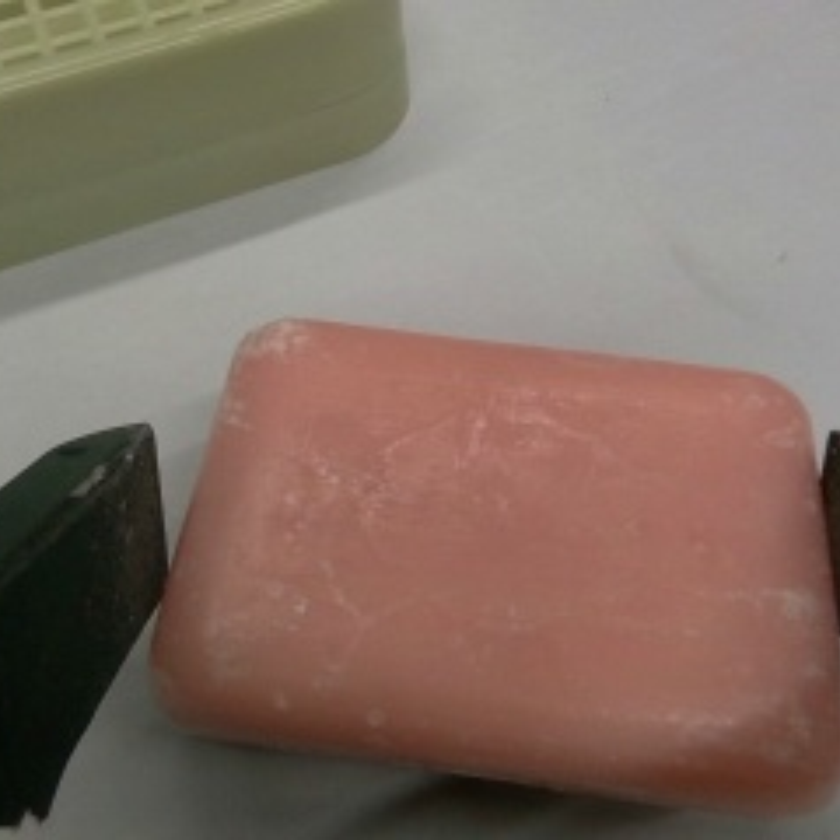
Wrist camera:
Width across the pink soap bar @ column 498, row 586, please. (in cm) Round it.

About 5 cm, judging by the image.

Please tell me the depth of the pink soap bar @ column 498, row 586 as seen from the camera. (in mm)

76 mm, roughly.

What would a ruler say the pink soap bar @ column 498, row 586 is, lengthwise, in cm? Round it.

Best guess, 7 cm.

